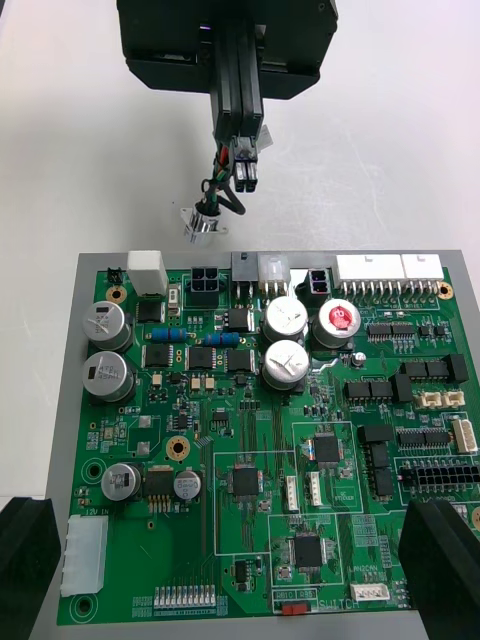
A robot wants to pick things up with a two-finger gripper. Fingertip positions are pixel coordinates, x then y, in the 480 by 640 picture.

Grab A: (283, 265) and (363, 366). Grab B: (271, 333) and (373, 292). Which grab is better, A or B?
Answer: A

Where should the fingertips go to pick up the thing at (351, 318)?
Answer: [[290, 268], [359, 360]]

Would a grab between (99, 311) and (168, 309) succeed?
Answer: No

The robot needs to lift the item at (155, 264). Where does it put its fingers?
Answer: [[123, 301], [172, 259]]

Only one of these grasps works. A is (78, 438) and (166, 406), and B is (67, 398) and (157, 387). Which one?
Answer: B

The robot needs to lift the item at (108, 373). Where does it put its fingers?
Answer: [[54, 394], [170, 365]]

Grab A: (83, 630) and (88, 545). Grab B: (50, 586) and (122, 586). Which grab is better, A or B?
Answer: B

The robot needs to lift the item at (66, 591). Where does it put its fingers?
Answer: [[38, 556], [137, 545]]

